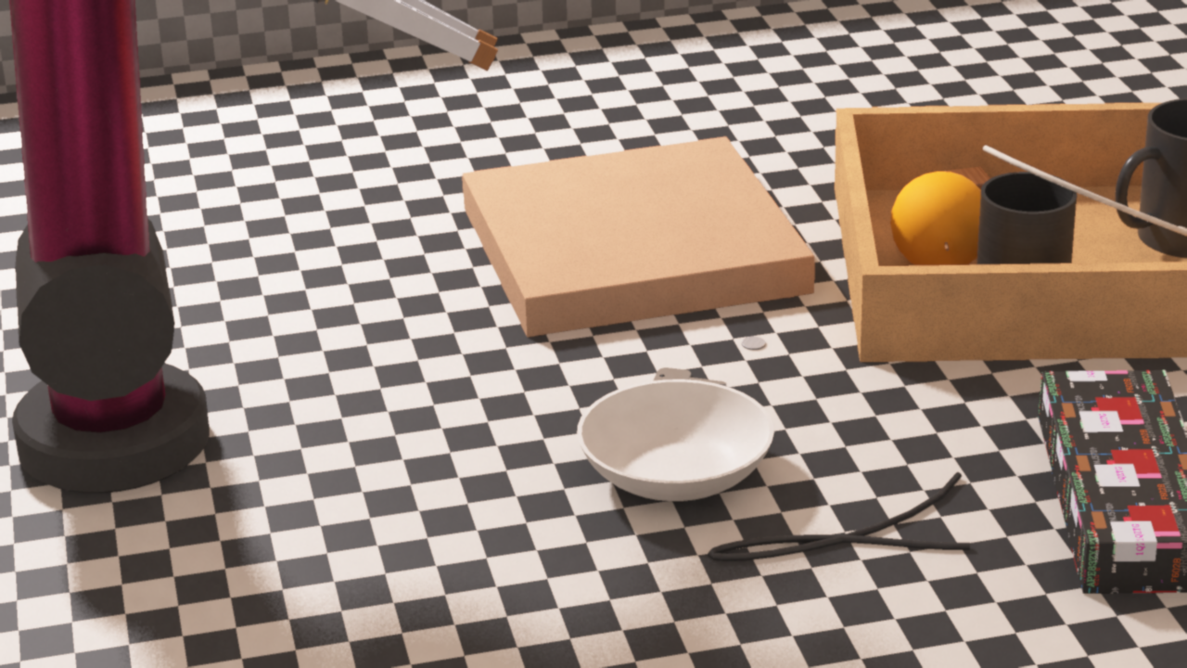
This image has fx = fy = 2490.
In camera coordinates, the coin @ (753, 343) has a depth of 191 centimetres.
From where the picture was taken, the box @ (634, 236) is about 201 centimetres away.
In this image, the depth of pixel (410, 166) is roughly 221 centimetres.
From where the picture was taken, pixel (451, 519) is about 172 centimetres away.
